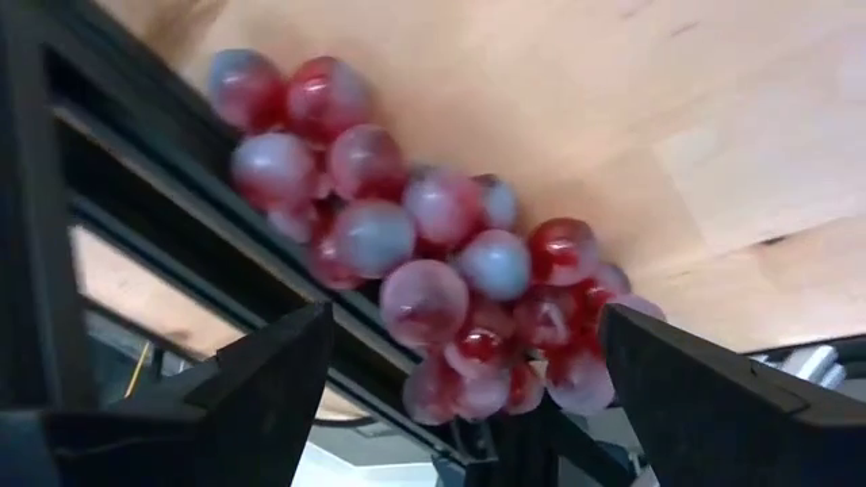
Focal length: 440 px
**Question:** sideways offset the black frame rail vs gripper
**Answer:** My estimate is 10.1 cm to the left.

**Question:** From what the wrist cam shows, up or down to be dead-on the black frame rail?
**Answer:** It's up.

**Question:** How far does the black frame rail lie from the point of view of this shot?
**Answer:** Its depth is about 12.4 cm.

